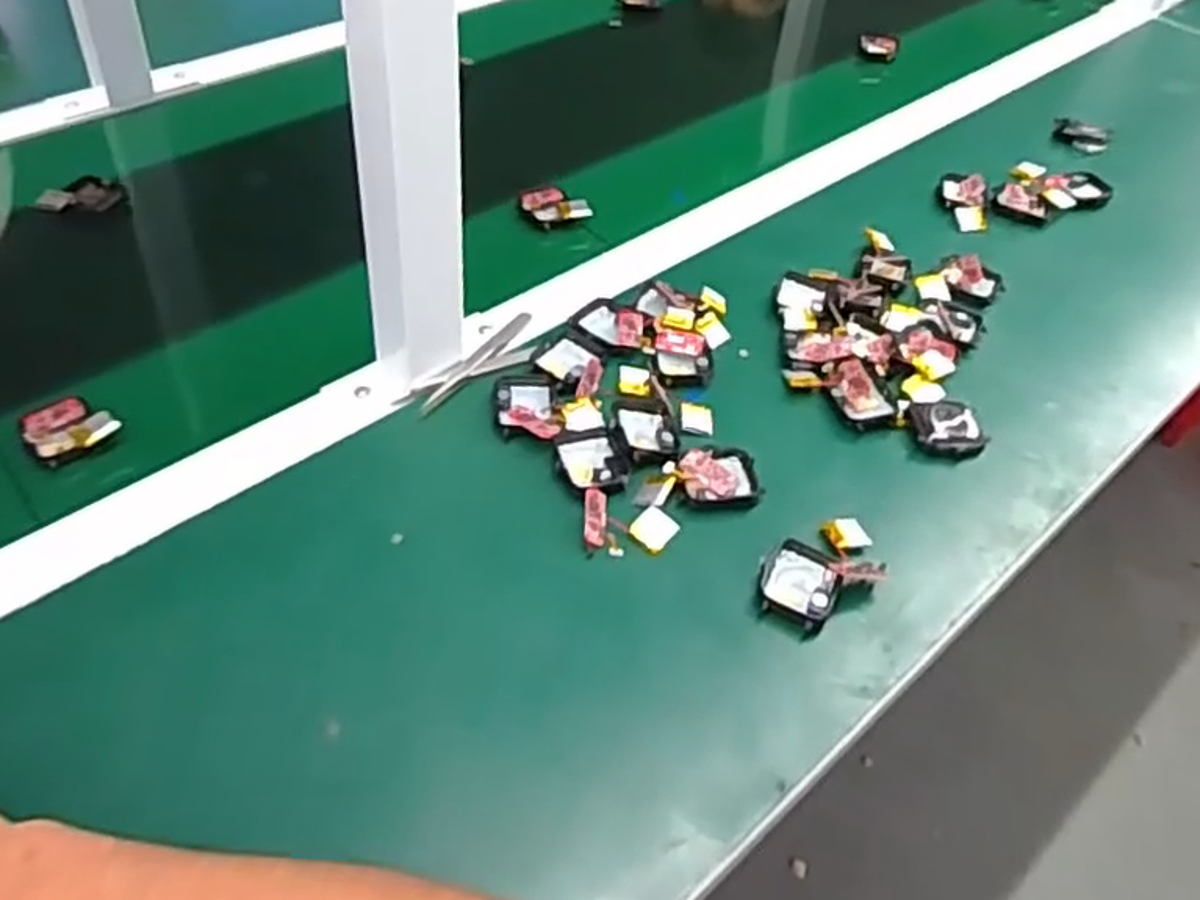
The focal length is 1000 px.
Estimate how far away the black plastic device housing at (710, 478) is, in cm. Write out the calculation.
Opposite edges: (671, 478), (758, 479)
Actual size across the view: about 4.9 cm
Size in pixels = sqrt((758 - 671)^2 + (479 - 478)^2) = 87 px
Distance from the camera = focal length * actual size / size in pixels = 1000 * 4.9 / 87 = 56.3 cm
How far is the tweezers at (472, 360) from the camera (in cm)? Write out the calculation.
Opposite edges: (421, 407), (531, 314)
Actual size across the view: about 9.1 cm
Size in pixels = sqrt((531 - 421)^2 + (407 - 314)^2) = 144 px
Distance from the camera = focal length * actual size / size in pixels = 1000 * 9.1 / 144 = 63.2 cm
